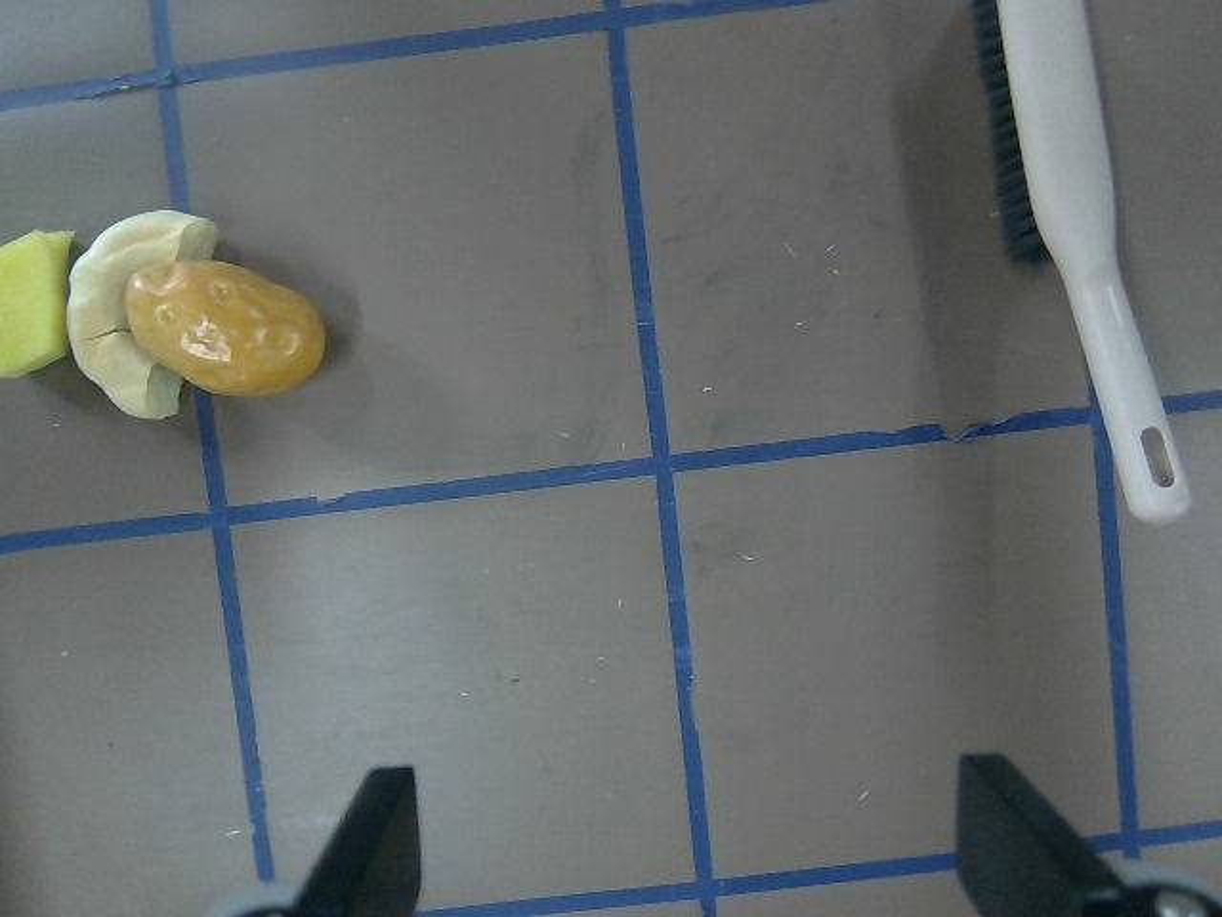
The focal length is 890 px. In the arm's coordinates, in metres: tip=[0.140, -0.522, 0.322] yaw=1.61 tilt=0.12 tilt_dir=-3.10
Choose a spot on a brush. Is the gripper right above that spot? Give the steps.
Brush: pixel (1033, 42)
Where the gripper would land: (644, 575)
Gap right in the image ≈ 0.188 m
Gap up in the image ≈ 0.255 m
Image right, in the arm's axes = (cos(yaw), sin(yaw)) = (cos(1.61), sin(1.61)) = (-0.039, 0.999)
Image up, in the arm's axes = (-sin(yaw), cos(yaw)) = (-0.999, -0.039)
Move = gap right × image right + gap up × image up = 0.188 × (-0.039, 0.999) + 0.255 × (-0.999, -0.039) = (-0.262, 0.178) m
New position = tip + move = (0.140, -0.522) + (-0.262, 0.178) = (-0.122, -0.344) m
Length of the move = √((-0.262)² + 0.178²) = 0.317 m
Lined up (within 0.02 m)? 0.317 ≥ 0.02, so no
